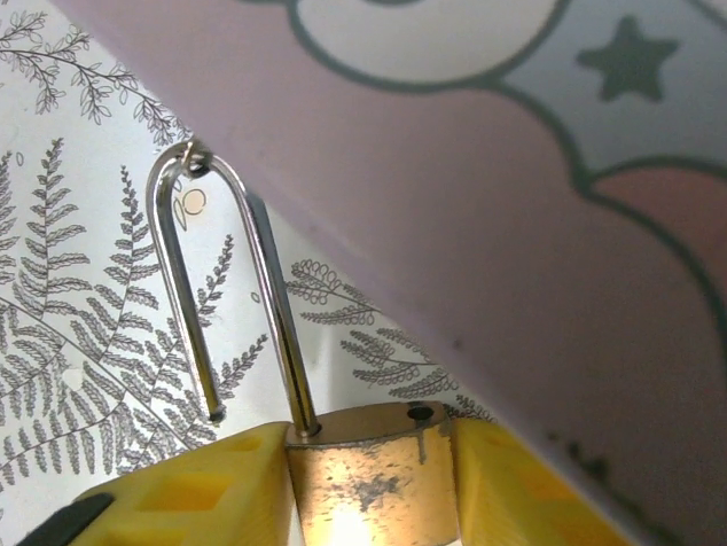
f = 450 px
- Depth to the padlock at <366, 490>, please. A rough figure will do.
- 8 cm
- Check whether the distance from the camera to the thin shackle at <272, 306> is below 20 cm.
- Yes
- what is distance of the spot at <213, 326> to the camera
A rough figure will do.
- 11 cm
